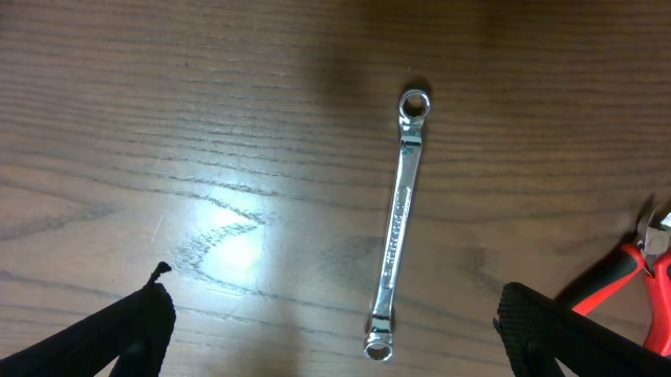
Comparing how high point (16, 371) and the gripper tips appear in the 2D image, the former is lower.
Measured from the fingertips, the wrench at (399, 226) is 10.1 cm away.
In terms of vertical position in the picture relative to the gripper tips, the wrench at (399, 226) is further up.
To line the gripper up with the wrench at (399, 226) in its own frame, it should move 3.7 cm right and 2.7 cm down.
